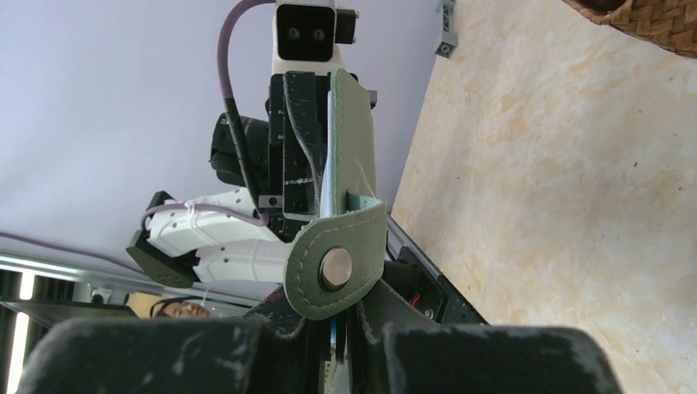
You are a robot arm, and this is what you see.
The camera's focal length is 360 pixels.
The z-distance from the camera to the surface at (495,316) is thirty-seven centimetres.
The real-world distance between the surface at (251,300) and the surface at (305,83) is approximately sixty-nine centimetres.
In this image, the depth of the surface at (404,216) is roughly seventy centimetres.
